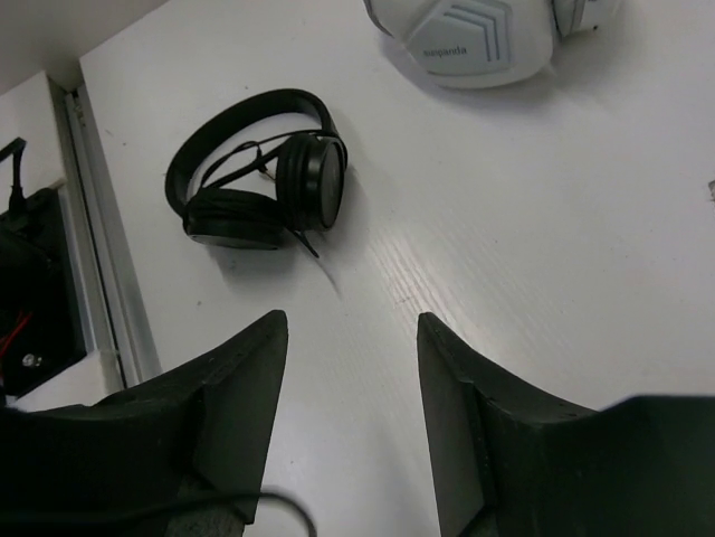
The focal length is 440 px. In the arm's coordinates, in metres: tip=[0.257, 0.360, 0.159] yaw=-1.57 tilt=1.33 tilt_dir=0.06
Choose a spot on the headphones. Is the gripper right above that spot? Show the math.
Headphones: pixel (231, 218)
Where the gripper would land: (419, 392)
Gap right in the image ~ -0.109 m
Gap up in the image ~ 0.105 m
Image right, in the arm's axes = (cos(yaw), sin(yaw)) = (cos(-1.57), sin(-1.57)) = (0.001, -1.000)
Image up, in the arm's axes = (-sin(yaw), cos(yaw)) = (1.000, 0.001)
Move = gap right * image right + gap up * image up = -0.109 * (0.001, -1.000) + 0.105 * (1.000, 0.001) = (0.105, 0.109) m
New position = tip + move = (0.257, 0.360) + (0.105, 0.109) = (0.362, 0.469) m
Distance to move = sqrt(0.105**2 + 0.109**2) = 0.151 m
Lined up (within 0.02 m)? 0.151 >= 0.02, so no
